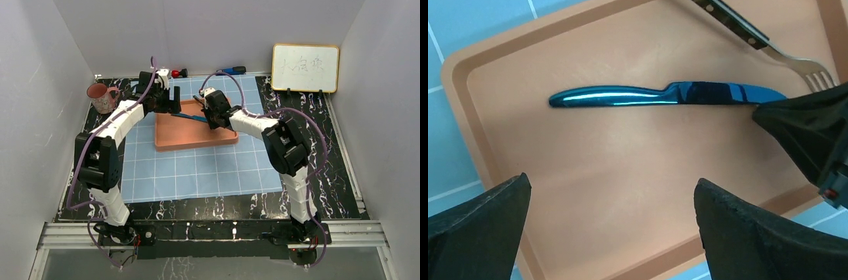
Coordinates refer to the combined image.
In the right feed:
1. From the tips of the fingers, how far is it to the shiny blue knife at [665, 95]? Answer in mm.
Approximately 127 mm.
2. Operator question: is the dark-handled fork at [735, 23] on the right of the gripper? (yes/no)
Yes.
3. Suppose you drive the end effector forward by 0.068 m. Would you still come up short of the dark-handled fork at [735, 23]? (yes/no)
Yes.
